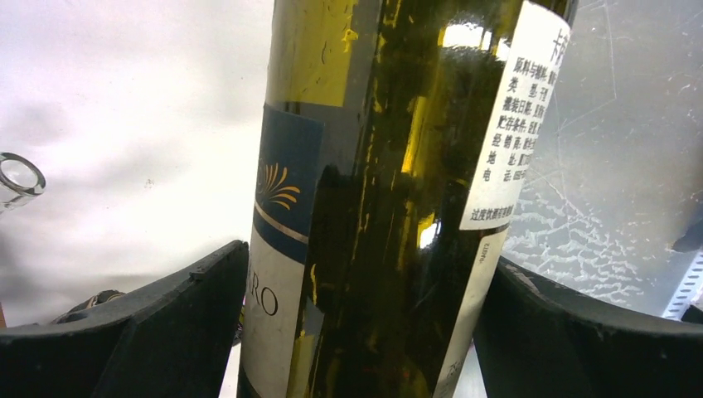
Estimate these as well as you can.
Please say if the bottle located at 409,90 is on the left or right of the tool.
right
